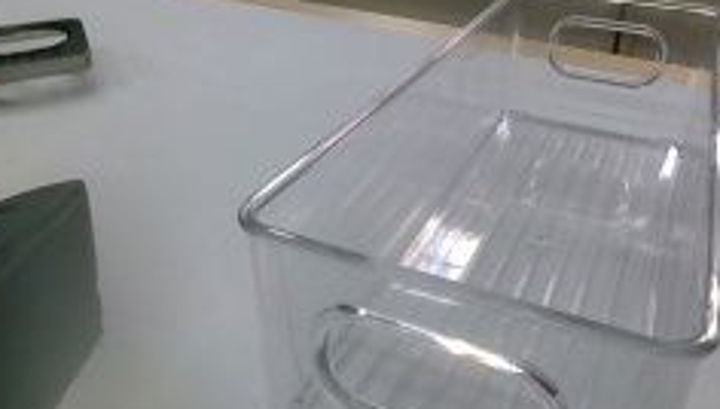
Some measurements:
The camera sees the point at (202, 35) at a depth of 486 millimetres.
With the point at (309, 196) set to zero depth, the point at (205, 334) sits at 42 millimetres.
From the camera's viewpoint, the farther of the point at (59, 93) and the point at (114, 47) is the point at (114, 47).
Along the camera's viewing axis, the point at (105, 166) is 319 millimetres out.
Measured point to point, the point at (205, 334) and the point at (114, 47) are 314 millimetres apart.
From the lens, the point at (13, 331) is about 69 millimetres away.
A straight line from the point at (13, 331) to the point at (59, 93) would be 365 millimetres long.
